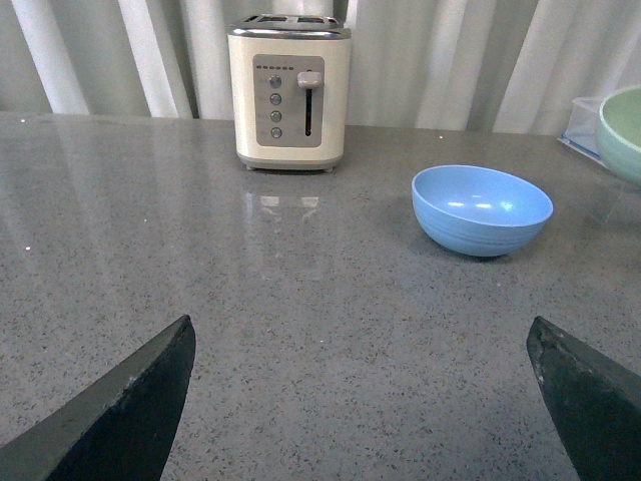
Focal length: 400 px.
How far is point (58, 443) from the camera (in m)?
0.060
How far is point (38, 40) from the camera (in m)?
0.678
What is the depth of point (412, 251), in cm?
41.0
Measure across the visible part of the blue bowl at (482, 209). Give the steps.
Actual size ≈ 12.1 cm
Edge pixels: (412, 200), (544, 224)
Size in the image = √((544 − 412)² + (224 − 200)²) = 134 px
